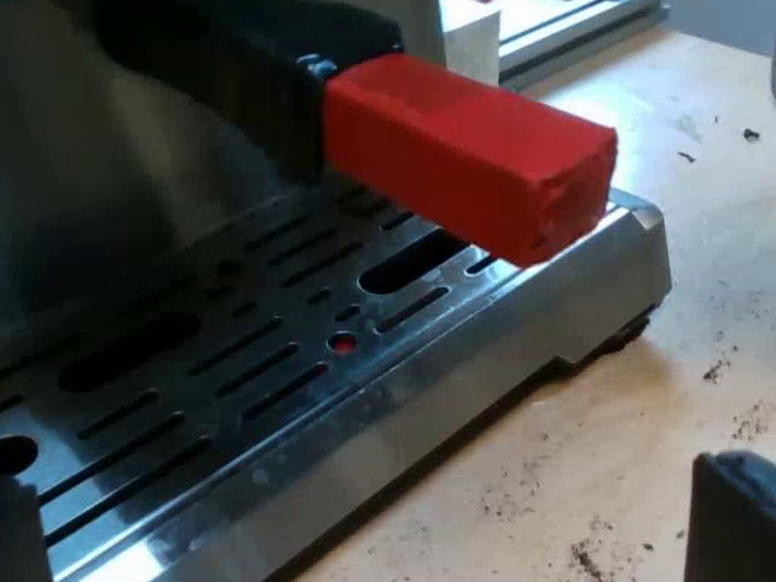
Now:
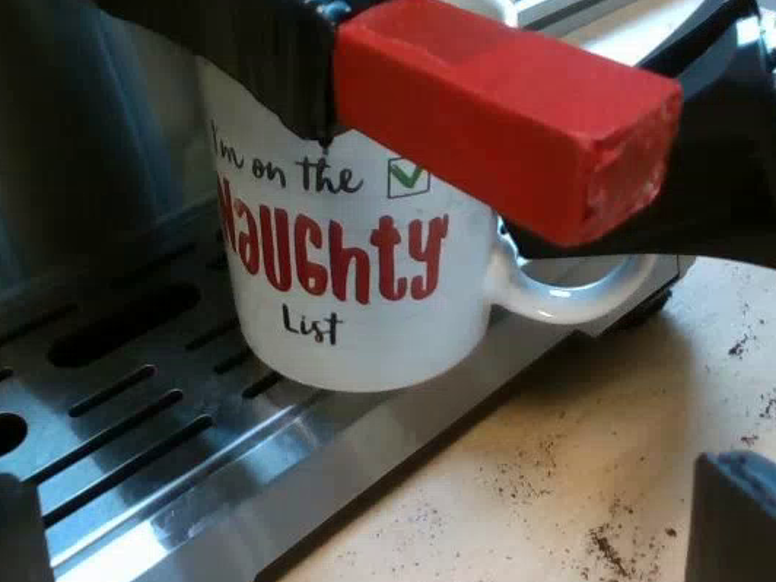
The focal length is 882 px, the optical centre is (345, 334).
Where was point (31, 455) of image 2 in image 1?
[41, 475]
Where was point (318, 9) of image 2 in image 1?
[309, 67]
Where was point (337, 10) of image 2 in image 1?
[325, 69]
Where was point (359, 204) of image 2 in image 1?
moved
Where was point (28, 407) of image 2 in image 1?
[39, 430]
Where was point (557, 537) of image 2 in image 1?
[541, 552]
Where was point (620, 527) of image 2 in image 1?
[600, 542]
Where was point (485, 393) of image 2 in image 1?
[470, 415]
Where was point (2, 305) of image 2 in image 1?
[12, 335]
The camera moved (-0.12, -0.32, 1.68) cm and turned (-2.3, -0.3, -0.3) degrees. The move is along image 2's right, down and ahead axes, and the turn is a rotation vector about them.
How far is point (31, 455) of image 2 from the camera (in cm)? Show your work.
In image 1: (41, 475)
Lens distortion: small
Corrected for the turn = (41, 475) rotated by (2.3, 0.3, 0.3) degrees = (47, 437)
Shift in y = 437 - 455 = -18 px
Pixels from centre = 437 - 334 = 103 px
Depth = (focal length * move down - pixels from centre * move ahead) / shift = (882 * (-0.32) - 103 * 1.68) / (-18) = (-282.24 - 173.04) / (-18) = -455.28 / (-18) = 25.3 cm
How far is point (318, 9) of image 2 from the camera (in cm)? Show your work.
In image 1: (309, 67)
Lens distortion: small
Corrected for the turn = (309, 67) rotated by (2.3, 0.3, 0.3) degrees = (315, 28)
Shift in y = 28 - 9 = 19 px
Pixels from centre = 28 - 334 = -306 px
Depth = (focal length * move down - pixels from centre * move ahead) / shift = (882 * (-0.32) - (-306) * 1.68) / 19 = (-282.24 - (-514.08)) / 19 = 231.84 / 19 = 12.2 cm
